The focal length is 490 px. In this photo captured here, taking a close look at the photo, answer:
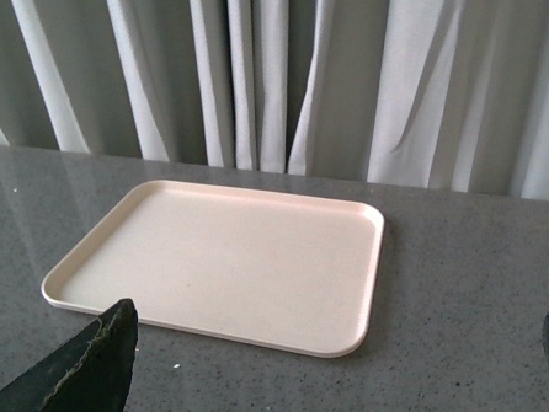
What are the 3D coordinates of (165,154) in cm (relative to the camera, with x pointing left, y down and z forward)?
(15.4, -7.4, 70.8)

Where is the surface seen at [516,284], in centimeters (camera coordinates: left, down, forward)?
(-23.5, 7.6, 46.2)

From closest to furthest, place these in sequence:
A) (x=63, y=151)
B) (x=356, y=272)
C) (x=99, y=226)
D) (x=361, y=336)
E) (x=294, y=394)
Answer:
(x=294, y=394) → (x=361, y=336) → (x=356, y=272) → (x=99, y=226) → (x=63, y=151)

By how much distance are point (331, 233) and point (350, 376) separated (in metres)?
0.194

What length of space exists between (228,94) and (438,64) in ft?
0.854

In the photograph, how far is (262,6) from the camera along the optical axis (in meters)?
0.536

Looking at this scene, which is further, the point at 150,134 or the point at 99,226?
the point at 150,134

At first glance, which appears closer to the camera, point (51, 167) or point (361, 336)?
point (361, 336)

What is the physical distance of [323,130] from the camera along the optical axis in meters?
0.626

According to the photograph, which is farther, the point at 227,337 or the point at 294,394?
the point at 227,337

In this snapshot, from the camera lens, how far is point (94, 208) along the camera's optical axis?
0.612m

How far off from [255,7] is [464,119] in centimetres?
27.0

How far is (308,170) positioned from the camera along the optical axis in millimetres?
657

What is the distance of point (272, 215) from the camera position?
578 millimetres

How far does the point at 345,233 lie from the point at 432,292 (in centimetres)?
12.2

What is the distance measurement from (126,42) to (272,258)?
329 millimetres

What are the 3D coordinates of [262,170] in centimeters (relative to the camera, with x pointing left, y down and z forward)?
(1.5, -4.9, 67.9)

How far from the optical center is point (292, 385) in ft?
1.237

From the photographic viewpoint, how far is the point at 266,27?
0.549 meters

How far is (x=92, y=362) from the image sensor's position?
0.265ft

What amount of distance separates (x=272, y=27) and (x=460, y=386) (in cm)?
40.9

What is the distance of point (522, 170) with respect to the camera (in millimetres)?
589

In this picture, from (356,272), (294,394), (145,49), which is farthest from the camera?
(145,49)
